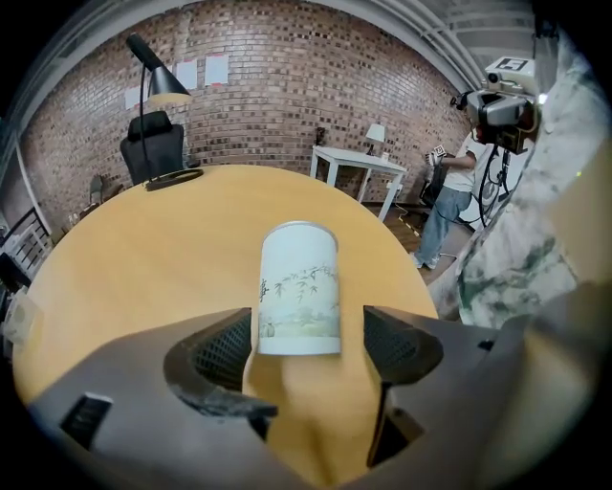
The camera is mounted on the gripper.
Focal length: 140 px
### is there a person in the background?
yes, over on the right

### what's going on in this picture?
a gripper is reaching toward a pale canister with a plant design on a round wooden-looking table, in a room with a brick wall.

### In this picture, how far from the camera is the cup @ (298,287) (mm)? A rough figure will do.
89 mm from the camera.

